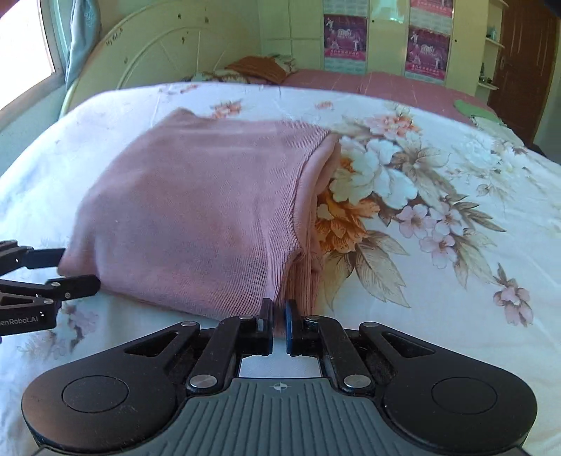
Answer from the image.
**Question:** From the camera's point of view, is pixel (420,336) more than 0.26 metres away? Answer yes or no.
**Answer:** no

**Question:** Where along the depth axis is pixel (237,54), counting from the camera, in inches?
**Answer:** 62.3 inches

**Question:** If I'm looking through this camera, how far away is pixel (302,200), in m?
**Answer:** 0.162 metres

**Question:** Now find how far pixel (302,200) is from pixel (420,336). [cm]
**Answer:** 11.6 centimetres

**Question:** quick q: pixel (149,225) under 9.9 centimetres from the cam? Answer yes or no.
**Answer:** no

